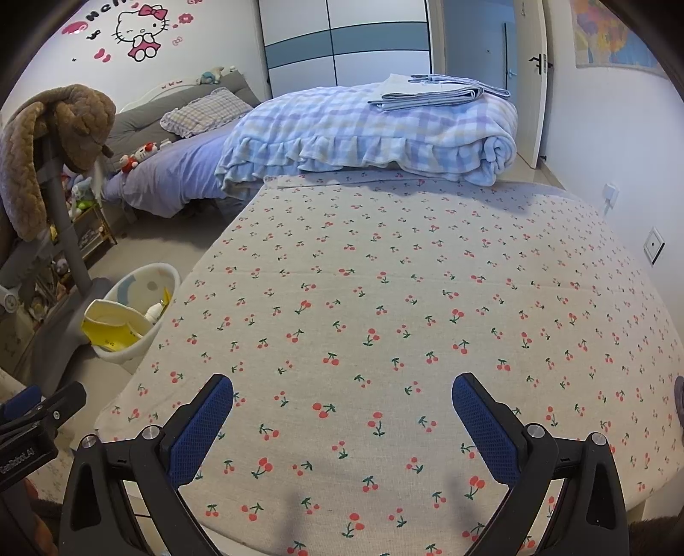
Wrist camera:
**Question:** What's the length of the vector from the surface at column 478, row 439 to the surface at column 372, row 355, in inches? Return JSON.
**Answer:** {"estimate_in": 5.6}

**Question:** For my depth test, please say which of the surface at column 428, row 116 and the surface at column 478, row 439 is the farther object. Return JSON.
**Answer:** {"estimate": "surface at column 428, row 116"}

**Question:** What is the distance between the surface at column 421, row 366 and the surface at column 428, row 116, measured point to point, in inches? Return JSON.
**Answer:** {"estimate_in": 16.4}

